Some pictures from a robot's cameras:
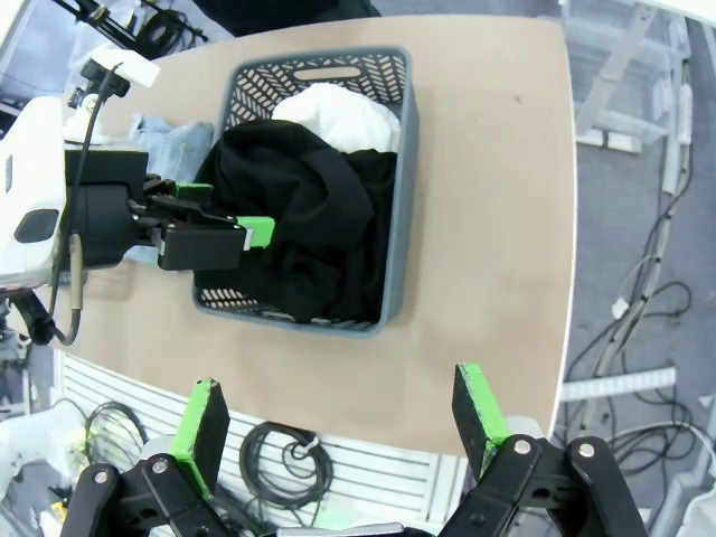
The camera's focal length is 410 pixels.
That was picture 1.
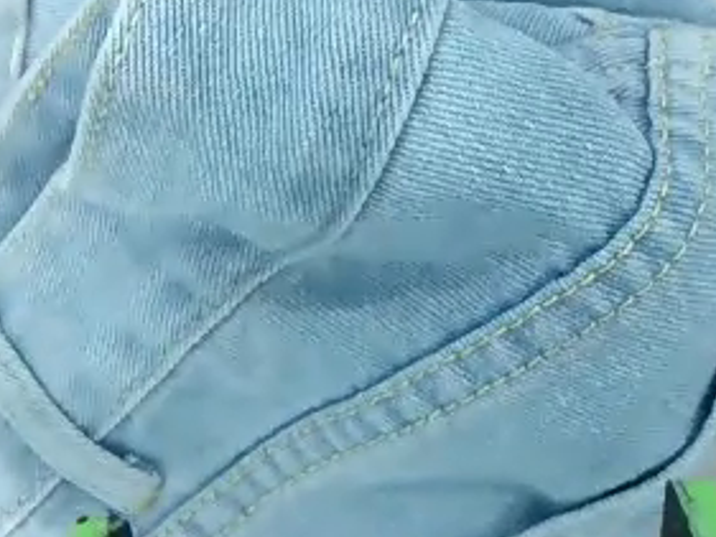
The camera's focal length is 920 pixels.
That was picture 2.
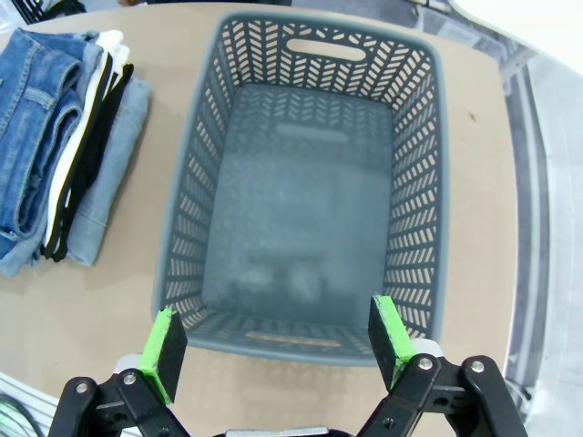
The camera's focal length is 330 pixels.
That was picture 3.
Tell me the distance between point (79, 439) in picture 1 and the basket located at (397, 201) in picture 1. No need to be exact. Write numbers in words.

ninety-five centimetres

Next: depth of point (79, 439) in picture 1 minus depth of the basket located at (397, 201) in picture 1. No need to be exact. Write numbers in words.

forty-one centimetres

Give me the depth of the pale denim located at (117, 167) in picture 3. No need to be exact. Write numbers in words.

thirty-three centimetres

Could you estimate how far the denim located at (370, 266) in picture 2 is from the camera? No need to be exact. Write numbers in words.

fifteen centimetres

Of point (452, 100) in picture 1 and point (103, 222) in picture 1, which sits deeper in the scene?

point (452, 100) in picture 1

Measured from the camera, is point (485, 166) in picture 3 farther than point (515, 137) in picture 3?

no

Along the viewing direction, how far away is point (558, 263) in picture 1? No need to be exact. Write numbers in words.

forty-four centimetres

